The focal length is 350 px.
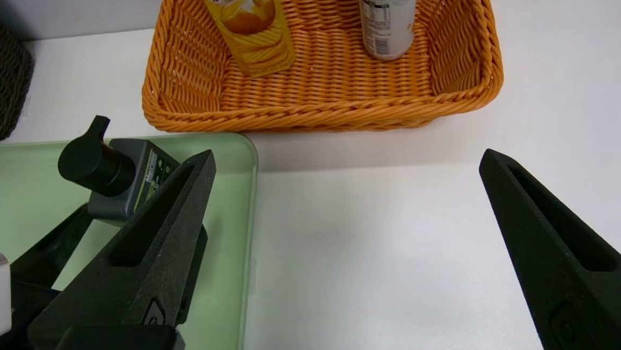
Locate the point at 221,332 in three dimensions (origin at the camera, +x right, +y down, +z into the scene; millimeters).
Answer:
(-78, 138, 304)

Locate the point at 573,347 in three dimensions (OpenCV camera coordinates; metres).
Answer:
(0.054, 0.036, 0.070)

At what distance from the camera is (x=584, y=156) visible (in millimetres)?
313

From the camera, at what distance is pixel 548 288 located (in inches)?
3.09

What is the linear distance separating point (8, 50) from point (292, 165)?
379mm

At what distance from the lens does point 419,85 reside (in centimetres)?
35.3

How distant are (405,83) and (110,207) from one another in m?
0.289

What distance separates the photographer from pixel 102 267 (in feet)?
0.235

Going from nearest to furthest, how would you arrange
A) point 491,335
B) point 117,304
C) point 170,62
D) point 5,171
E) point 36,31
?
point 117,304
point 491,335
point 170,62
point 5,171
point 36,31

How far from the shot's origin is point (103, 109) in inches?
16.61

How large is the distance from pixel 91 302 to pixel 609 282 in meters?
0.100

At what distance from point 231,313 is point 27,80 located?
1.345 ft

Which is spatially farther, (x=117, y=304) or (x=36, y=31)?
(x=36, y=31)

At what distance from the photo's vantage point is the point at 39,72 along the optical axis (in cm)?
46.0

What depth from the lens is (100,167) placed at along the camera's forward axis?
8.86 inches

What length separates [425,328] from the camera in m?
0.282

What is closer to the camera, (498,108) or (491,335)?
(491,335)

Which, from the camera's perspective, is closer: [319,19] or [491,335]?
[491,335]

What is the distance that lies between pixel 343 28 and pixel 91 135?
0.281m

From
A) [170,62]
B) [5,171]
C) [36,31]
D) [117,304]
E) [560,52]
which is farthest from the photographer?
[36,31]

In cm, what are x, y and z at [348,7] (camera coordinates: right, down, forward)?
(4.1, -18.1, 37.5)

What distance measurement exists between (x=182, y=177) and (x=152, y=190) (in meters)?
0.189

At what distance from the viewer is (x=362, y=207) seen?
12.89 inches
